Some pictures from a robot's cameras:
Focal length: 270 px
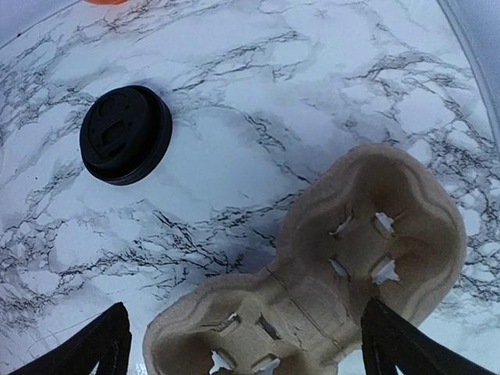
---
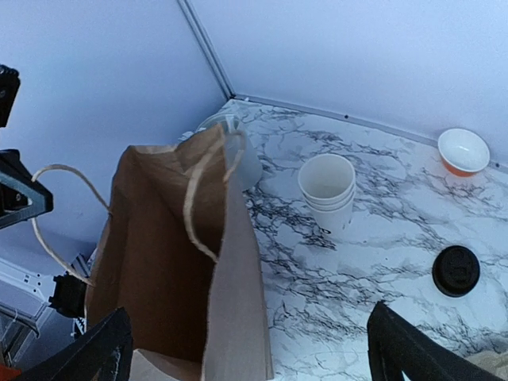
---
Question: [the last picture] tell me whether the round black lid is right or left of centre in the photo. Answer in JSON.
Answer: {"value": "right"}

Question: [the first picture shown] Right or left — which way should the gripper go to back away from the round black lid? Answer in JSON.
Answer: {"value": "right"}

